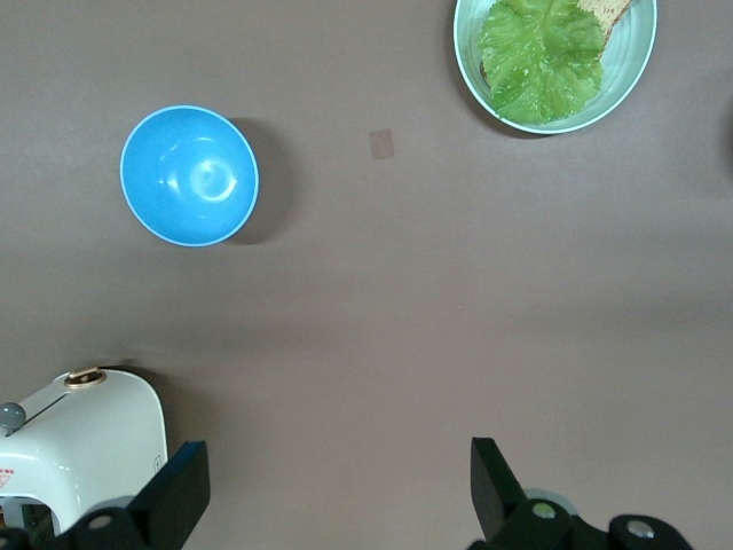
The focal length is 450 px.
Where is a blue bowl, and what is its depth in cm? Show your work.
Location: (189, 177)
Endpoints: (189, 105), (189, 245)
Apparent span = 245 - 105 = 140 px
Physical span ≈ 13.4 cm
Depth = focal length × physical span / apparent span = 450 × 13.4 / 140 = 43.1 cm
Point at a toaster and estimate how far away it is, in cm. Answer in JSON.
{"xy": [83, 446], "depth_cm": 40.0}
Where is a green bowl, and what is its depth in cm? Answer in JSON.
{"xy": [630, 45], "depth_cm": 44.2}
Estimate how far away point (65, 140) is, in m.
0.471
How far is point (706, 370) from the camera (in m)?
0.527
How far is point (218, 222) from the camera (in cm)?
46.6
